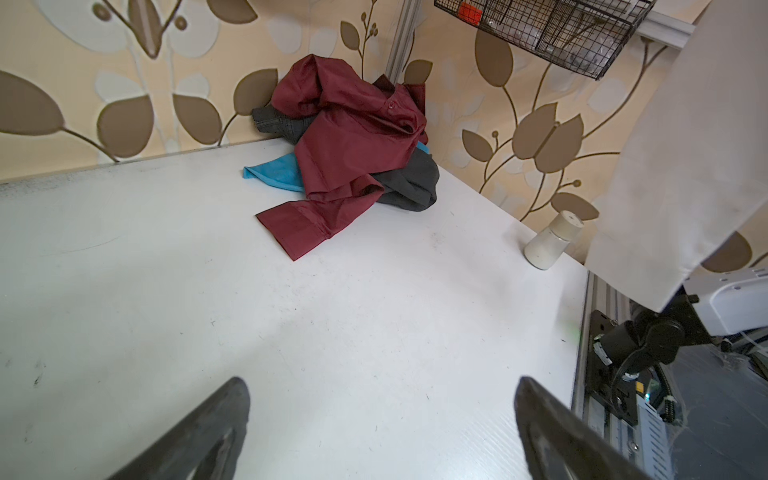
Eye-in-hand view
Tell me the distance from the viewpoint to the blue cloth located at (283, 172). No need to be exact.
20in.
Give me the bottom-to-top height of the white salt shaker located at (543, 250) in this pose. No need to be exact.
4in.
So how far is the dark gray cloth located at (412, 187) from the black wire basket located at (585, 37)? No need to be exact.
16in.
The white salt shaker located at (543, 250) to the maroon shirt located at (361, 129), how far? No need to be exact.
17in.
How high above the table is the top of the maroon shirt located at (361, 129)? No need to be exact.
6in.
